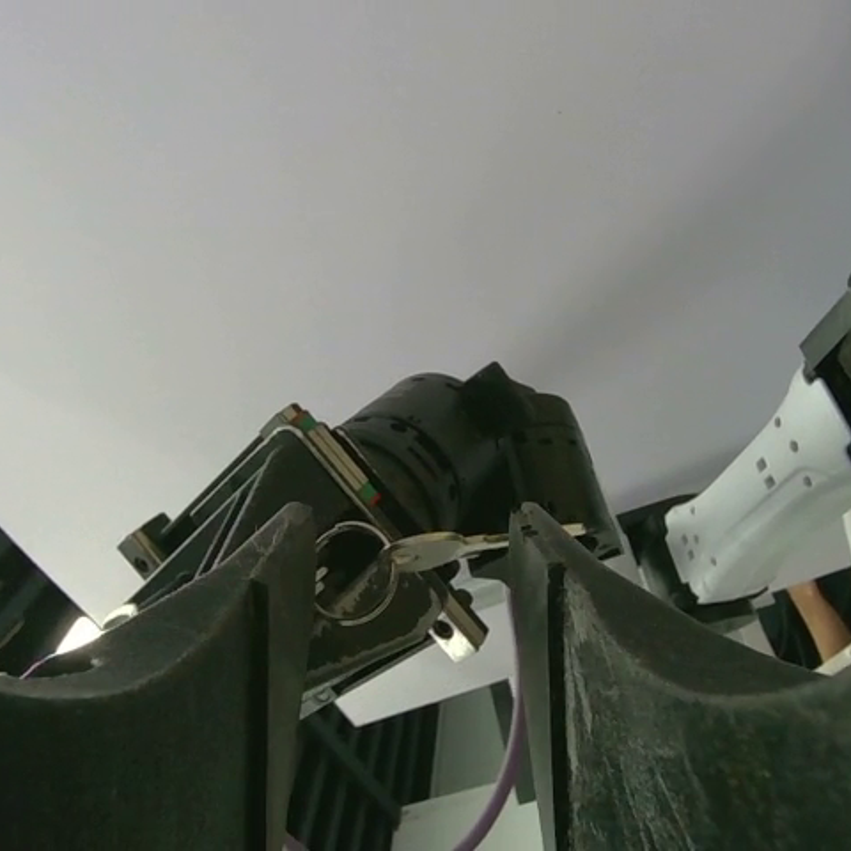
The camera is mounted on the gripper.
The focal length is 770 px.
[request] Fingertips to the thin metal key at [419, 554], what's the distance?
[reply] Around 3.6 cm to the thin metal key at [419, 554].
